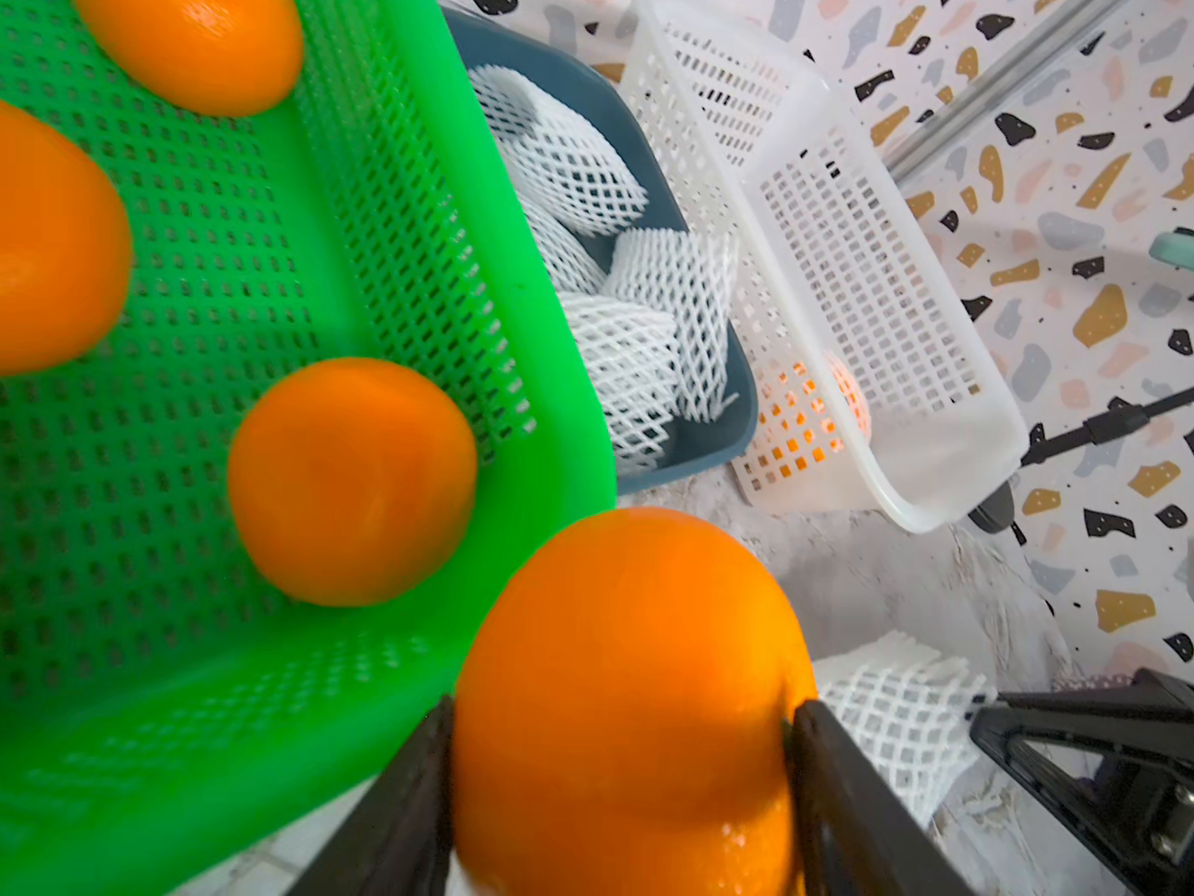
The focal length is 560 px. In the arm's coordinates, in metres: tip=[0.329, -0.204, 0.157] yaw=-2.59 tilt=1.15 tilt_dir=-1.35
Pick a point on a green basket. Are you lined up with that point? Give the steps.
Green basket: at (103, 807)
Spot straight below the gripper: (619, 733)
Gap right in the picture ≈ -0.067 m
Gap up in the picture ≈ -0.010 m
Picture right, in the arm's axes = (cos(yaw), sin(yaw)) = (cos(-2.59), sin(-2.59)) = (-0.852, -0.524)
Picture up, in the arm's axes = (-sin(yaw), cos(yaw)) = (0.524, -0.852)
Move = gap right × picture right + gap up × picture up = -0.067 × (-0.852, -0.524) + (-0.010) × (0.524, -0.852) = (0.052, 0.044) m
Target = tip + move = (0.329, -0.204) + (0.052, 0.044) = (0.381, -0.160) m
Length of the move = √(0.052² + 0.044²) = 0.068 m
Lined up (within 0.02 m)? 0.068 ≥ 0.02, so no
